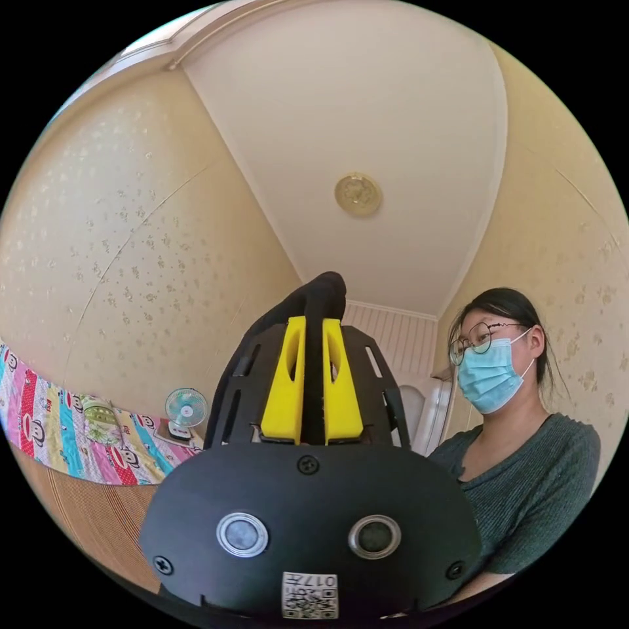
depth of the spot at pixel column 306, row 277
Measure in metres.
Answer: 2.79 metres
Order the spot at pixel column 304, row 252 and the spot at pixel column 181, row 398 by distance to the camera: which is closest?
Answer: the spot at pixel column 181, row 398
which one is more distant the spot at pixel column 210, row 238 or the spot at pixel column 272, row 219
Answer: the spot at pixel column 272, row 219
